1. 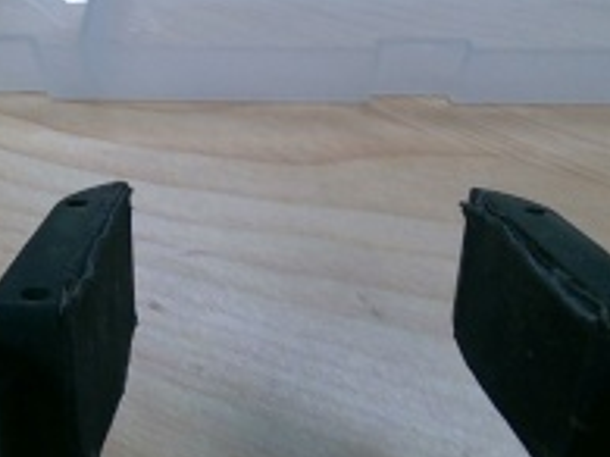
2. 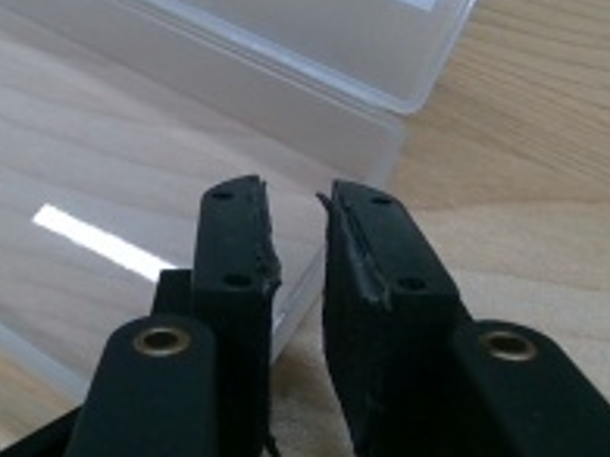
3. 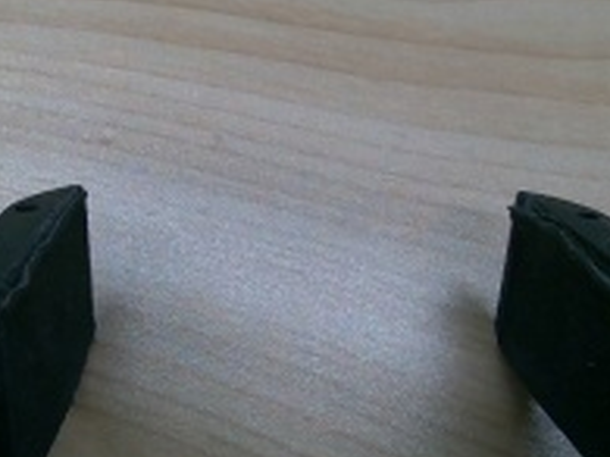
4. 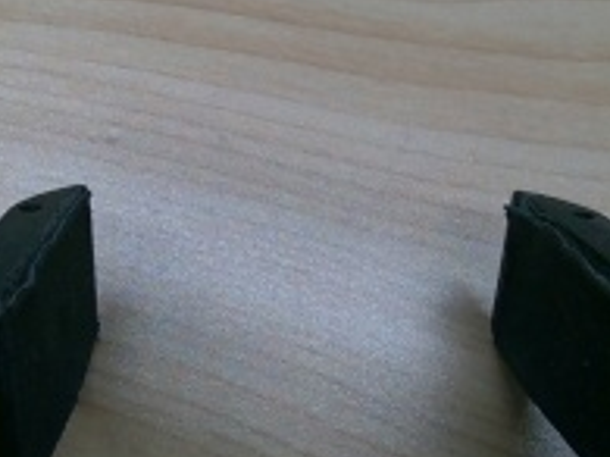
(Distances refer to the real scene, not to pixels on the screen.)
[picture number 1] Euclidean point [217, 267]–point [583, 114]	107 millimetres
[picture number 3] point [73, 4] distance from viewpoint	134 millimetres
